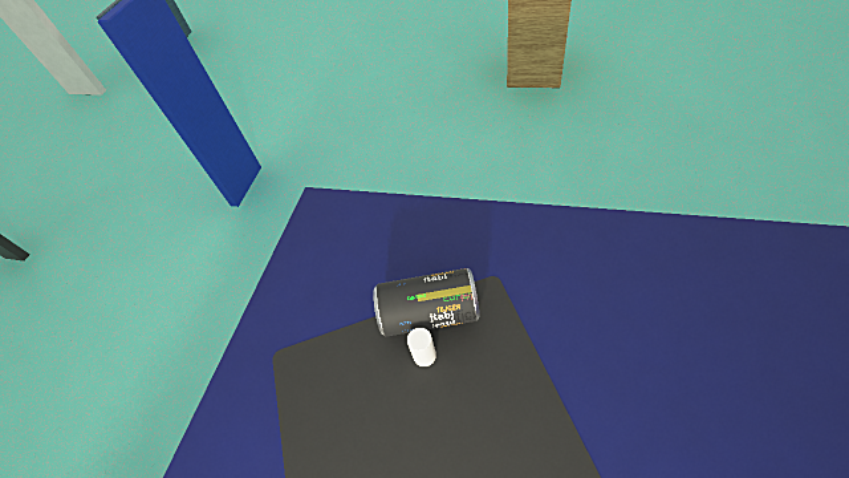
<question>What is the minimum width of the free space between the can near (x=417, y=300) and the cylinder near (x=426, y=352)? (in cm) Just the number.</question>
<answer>0.7</answer>
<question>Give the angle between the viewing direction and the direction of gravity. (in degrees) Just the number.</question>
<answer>38</answer>
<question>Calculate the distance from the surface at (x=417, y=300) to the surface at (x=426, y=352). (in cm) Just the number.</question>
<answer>6.0</answer>
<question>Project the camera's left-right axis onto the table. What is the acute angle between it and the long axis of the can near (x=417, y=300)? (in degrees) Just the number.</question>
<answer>7</answer>
